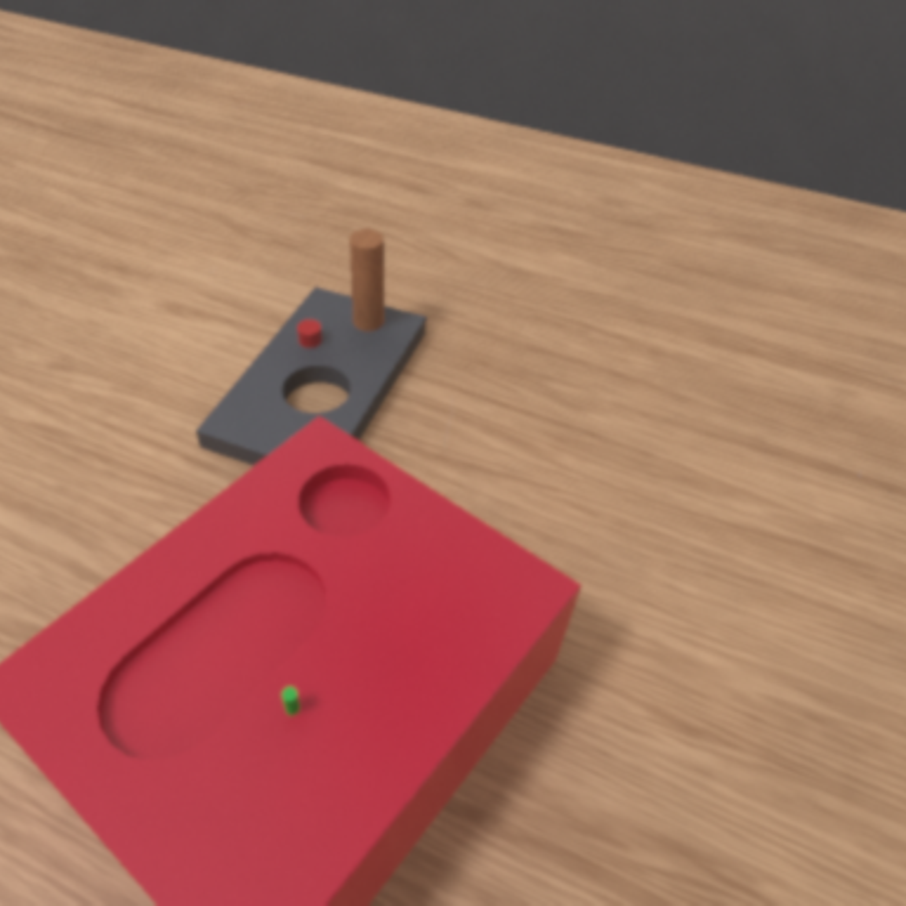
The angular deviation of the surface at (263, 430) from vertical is 90 deg.
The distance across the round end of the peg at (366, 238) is 1.7 cm.
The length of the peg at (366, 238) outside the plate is 5.0 cm.
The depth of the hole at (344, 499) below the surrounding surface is 0.9 cm.
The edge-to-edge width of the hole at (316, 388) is 3.3 cm.
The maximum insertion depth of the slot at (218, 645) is 0.5 cm.
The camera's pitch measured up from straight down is 42 deg.
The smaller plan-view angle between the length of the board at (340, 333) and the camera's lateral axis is 70 deg.
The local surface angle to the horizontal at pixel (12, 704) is 0 deg.
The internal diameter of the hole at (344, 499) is 3.3 cm.
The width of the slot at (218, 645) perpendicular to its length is 3.8 cm.
